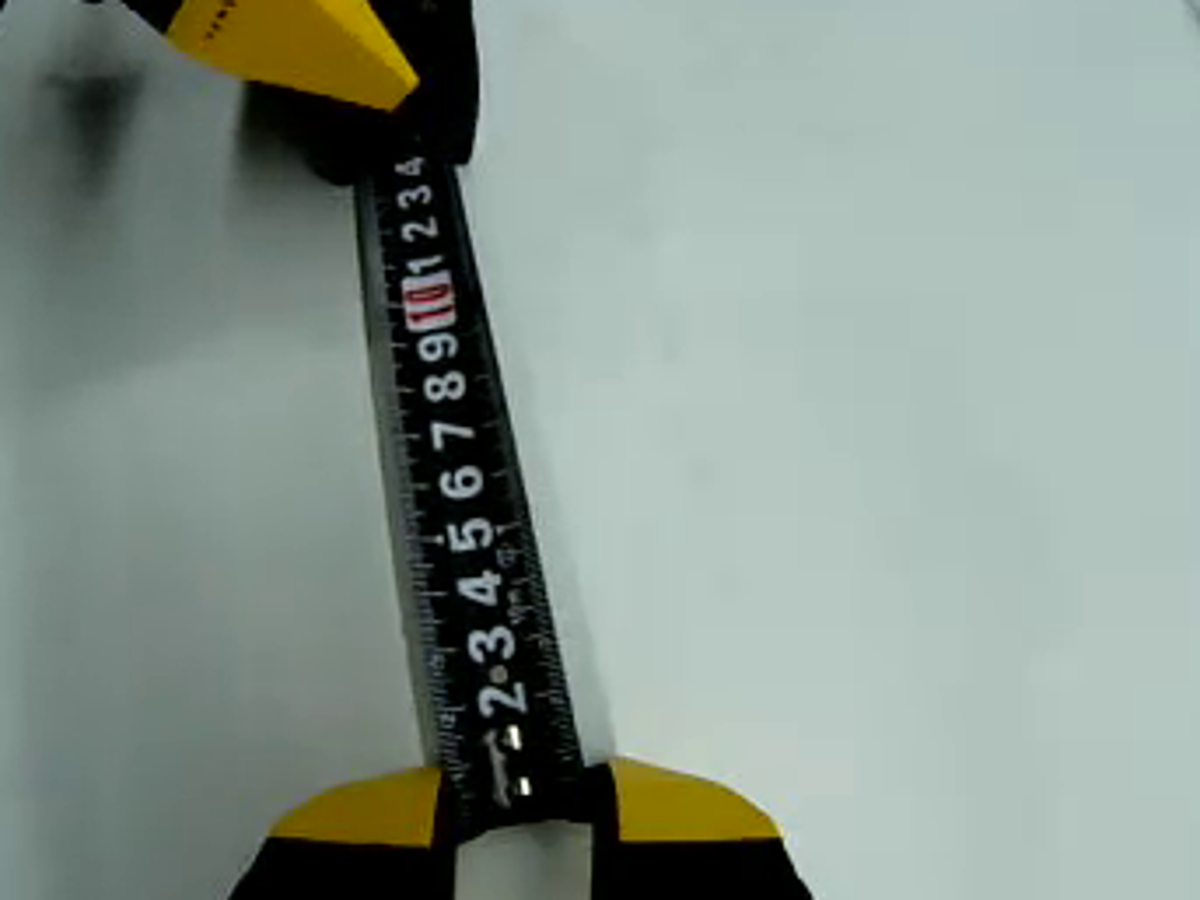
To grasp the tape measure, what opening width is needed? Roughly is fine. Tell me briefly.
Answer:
Maybe 0.02 m.
